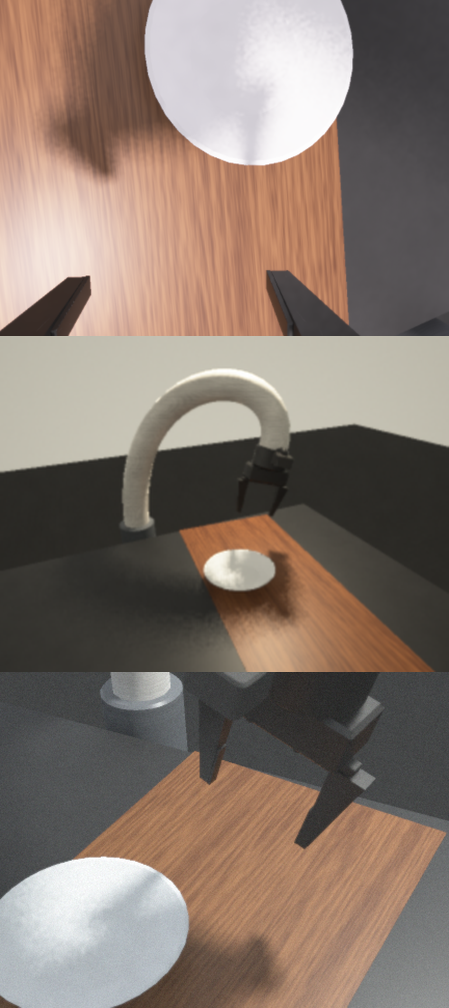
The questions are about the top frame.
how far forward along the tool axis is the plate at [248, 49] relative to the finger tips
roughly 10.5 cm

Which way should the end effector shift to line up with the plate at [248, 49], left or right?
right

